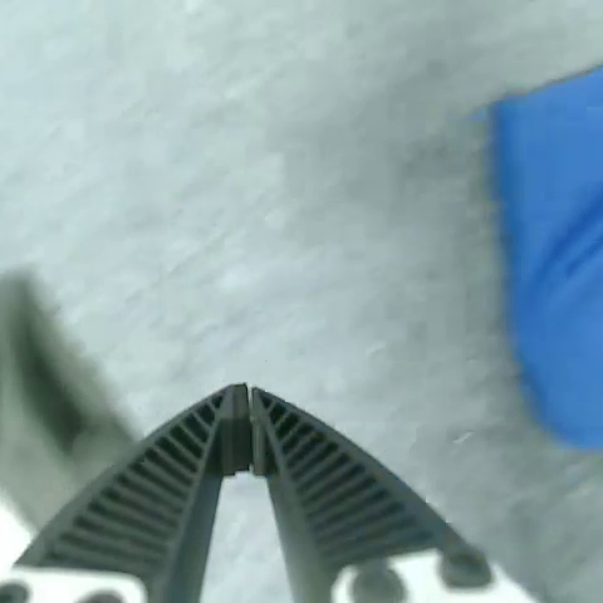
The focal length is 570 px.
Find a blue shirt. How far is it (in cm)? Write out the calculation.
Location: (598, 288)
Edges: (588, 74), (588, 447)
Size in pixels = 447 - 74 = 373 px
Real size ≈ 15.8 cm
Depth = focal length × real size / size in pixels = 570 × 15.8 / 373 = 24.1 cm
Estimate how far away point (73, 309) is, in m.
0.254
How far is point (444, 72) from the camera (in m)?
0.225
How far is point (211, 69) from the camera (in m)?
0.233
